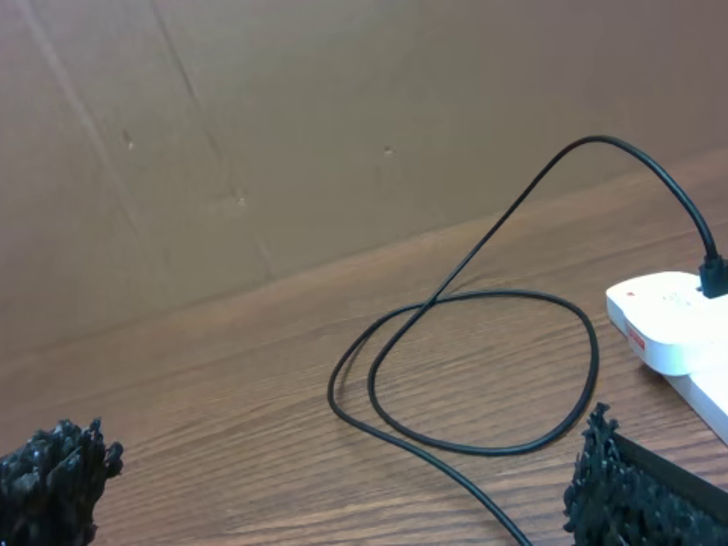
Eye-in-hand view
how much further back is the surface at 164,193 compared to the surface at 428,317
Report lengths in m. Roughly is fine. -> around 0.15 metres
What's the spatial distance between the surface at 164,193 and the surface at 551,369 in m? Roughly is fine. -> around 0.50 metres
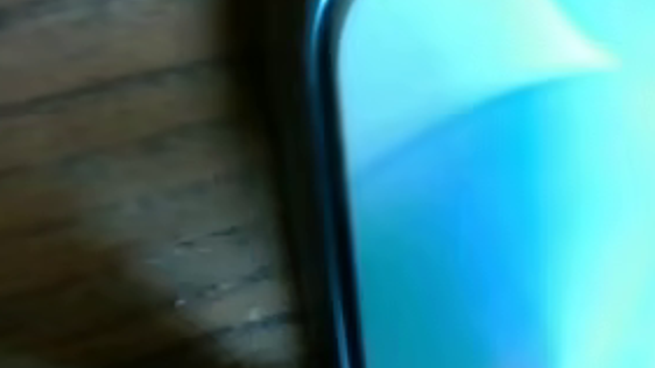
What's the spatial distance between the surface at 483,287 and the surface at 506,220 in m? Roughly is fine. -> around 0.01 metres
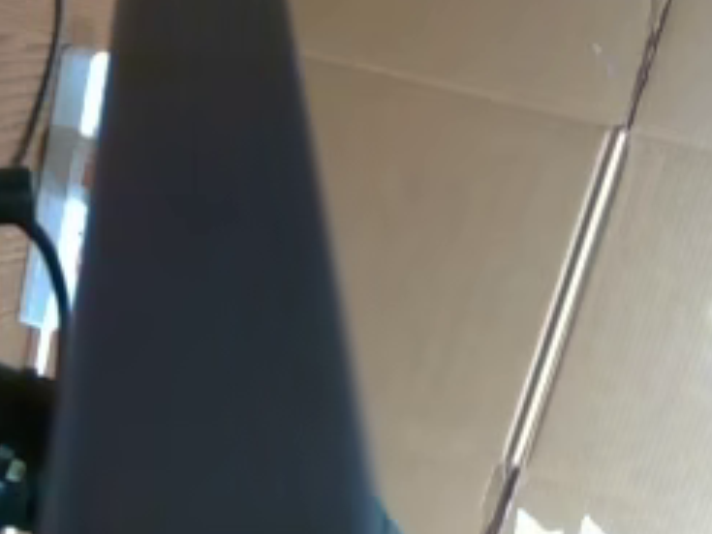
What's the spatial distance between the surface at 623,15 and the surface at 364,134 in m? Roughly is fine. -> around 0.28 metres
